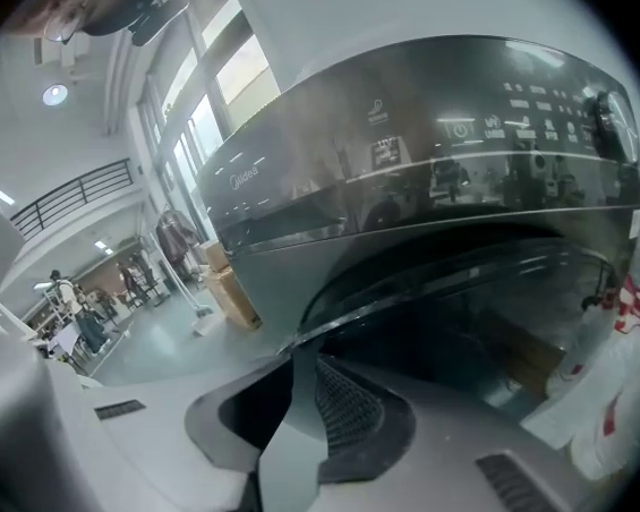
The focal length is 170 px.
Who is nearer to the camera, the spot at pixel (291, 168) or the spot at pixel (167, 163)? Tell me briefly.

The spot at pixel (291, 168), by the look of it.

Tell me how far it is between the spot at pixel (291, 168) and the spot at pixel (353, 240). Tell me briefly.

Around 8.6 cm.

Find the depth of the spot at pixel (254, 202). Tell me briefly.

Roughly 17.9 cm from the viewpoint.

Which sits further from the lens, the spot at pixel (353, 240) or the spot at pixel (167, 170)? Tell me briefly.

The spot at pixel (167, 170), by depth.

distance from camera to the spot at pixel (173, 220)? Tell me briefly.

Its depth is about 227.4 cm.

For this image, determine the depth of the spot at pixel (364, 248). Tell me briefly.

15.2 cm.

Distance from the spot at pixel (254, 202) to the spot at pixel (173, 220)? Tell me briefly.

Looks like 318.3 cm.

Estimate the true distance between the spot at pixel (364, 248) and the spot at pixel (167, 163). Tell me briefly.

Best guess: 397.1 cm.

